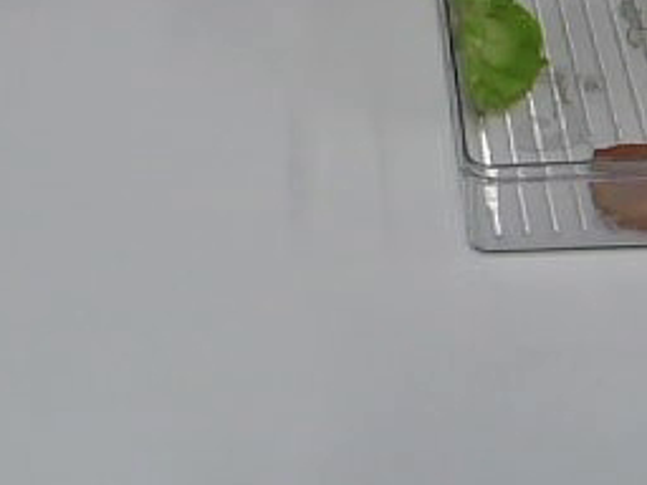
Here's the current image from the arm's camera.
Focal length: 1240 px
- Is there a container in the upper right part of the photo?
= Yes, a container is partly visible in the upper right part of the photo.
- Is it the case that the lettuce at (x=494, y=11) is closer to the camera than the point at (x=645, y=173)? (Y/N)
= N
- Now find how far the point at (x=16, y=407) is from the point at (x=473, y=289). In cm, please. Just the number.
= 17.1
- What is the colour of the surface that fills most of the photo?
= The surface is light grey.
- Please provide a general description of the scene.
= The scene shows a mostly empty, plain surface with a clear, ridged container partly in view at the upper right. Inside the container are a green, leafy item and a reddish-brown item that is cut off by the edge of the photo.
